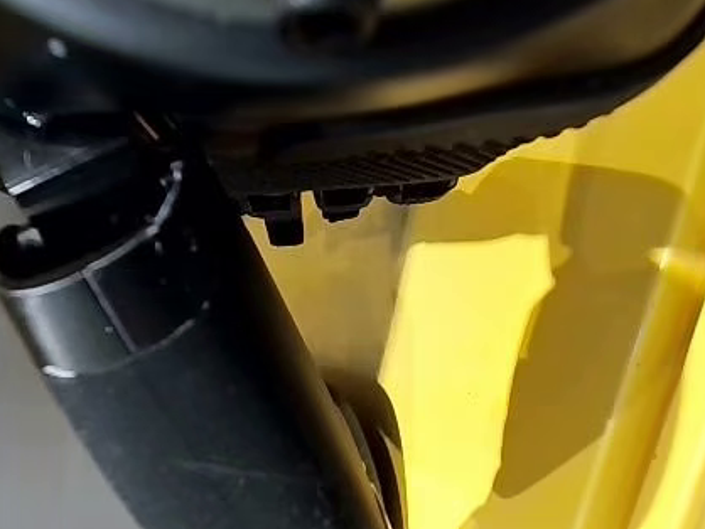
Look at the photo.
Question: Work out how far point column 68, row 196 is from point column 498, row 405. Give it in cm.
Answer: They're about 12.1 centimeters apart.

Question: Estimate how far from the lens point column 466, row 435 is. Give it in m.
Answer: Estimated at 0.148 meters.

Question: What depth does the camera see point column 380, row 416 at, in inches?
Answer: I'd estimate 7.4 inches.

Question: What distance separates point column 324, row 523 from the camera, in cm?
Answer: Somewhere near 6.2 centimeters.

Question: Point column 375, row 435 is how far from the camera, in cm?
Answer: Roughly 19.0 centimeters from the viewpoint.

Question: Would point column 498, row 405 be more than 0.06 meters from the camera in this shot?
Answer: yep

